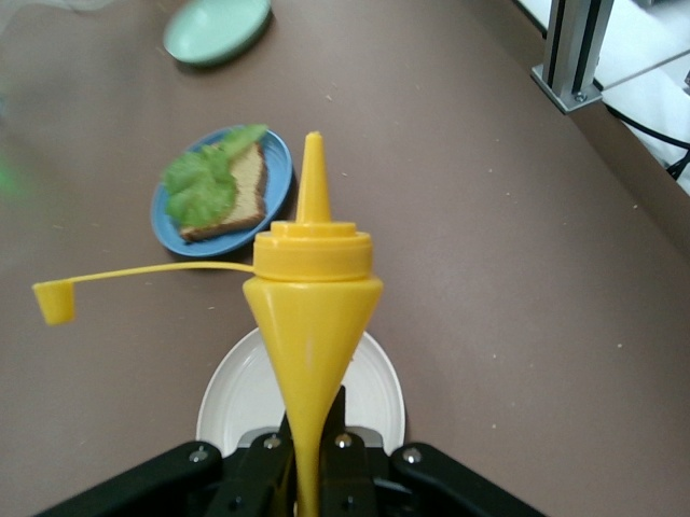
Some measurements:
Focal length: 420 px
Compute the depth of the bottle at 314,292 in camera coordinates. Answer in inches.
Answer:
about 4.7 inches
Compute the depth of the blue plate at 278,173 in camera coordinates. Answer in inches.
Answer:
about 21.1 inches
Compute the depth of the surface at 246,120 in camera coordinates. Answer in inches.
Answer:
about 24.8 inches
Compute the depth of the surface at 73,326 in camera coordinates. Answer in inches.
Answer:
about 21.2 inches
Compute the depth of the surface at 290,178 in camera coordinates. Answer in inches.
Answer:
about 20.0 inches
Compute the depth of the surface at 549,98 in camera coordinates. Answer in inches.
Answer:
about 18.7 inches
